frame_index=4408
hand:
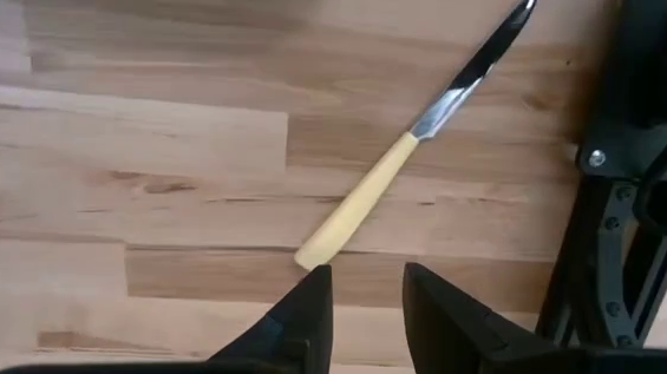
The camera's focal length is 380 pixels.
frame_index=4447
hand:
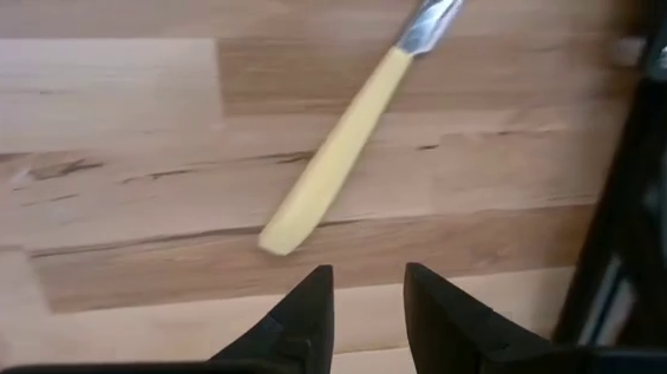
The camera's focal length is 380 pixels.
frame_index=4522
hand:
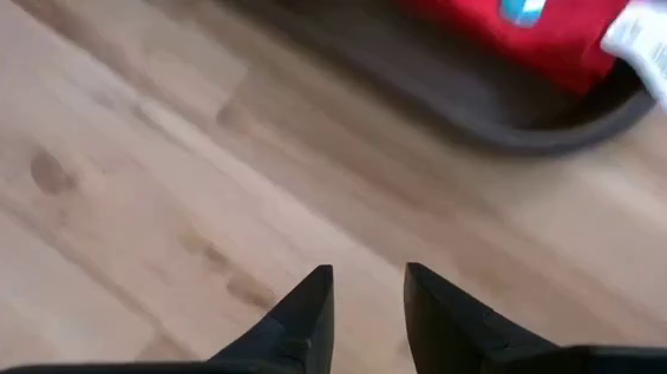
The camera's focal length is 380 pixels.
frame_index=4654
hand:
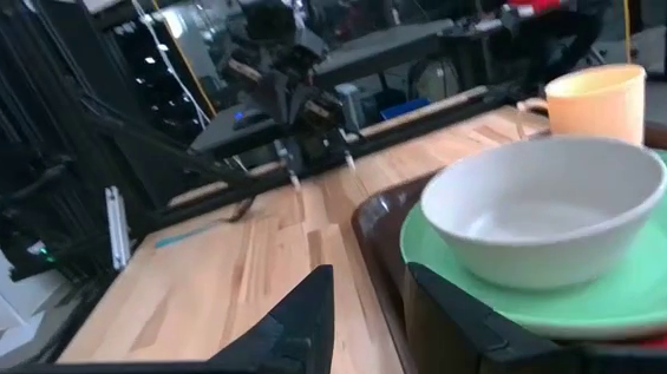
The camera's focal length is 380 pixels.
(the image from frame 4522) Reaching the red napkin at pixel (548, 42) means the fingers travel 9.3 cm right, 6.9 cm up and 10.0 cm forward.
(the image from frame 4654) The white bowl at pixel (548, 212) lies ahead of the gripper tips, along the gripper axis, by 23.7 cm.
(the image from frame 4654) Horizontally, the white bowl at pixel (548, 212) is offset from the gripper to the right.
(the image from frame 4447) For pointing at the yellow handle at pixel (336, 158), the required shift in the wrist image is up.
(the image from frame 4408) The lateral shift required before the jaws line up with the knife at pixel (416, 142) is 4.5 cm right.
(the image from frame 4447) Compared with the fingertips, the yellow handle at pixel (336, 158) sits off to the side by 0.7 cm left.
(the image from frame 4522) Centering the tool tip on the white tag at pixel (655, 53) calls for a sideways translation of 13.1 cm right.
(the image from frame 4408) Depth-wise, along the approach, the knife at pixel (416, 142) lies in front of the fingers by 14.7 cm.
